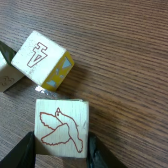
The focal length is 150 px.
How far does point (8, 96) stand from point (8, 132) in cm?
3.2

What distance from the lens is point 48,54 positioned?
9.7 cm

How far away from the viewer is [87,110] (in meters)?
0.082

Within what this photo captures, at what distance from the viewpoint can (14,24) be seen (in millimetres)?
140

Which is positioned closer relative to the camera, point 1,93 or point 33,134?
point 33,134

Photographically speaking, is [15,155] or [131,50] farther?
[131,50]

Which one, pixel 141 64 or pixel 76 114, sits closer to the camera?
pixel 76 114

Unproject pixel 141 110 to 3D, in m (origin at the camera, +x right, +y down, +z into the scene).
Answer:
(0.040, 0.019, 0.115)

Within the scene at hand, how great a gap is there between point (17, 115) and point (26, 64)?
53mm

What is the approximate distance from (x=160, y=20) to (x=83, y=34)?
0.058 m

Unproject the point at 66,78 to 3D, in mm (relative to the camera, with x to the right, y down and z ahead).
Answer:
(-15, -5, 125)

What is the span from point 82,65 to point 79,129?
59 mm

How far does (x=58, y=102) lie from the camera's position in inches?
3.24

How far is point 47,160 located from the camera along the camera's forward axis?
11.7cm

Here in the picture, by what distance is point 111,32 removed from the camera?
4.96 inches

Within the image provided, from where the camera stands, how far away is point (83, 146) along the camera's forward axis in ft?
0.263

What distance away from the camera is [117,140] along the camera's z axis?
11.4 centimetres
